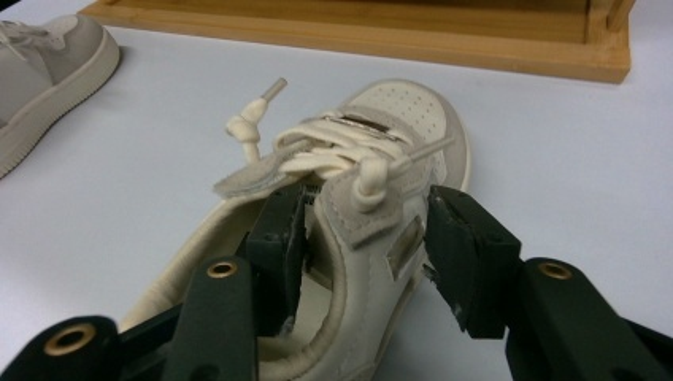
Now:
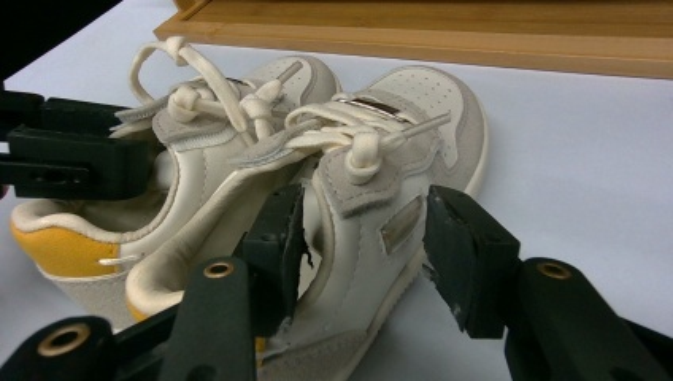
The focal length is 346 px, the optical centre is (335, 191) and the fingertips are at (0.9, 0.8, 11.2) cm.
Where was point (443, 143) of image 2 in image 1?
[263, 118]
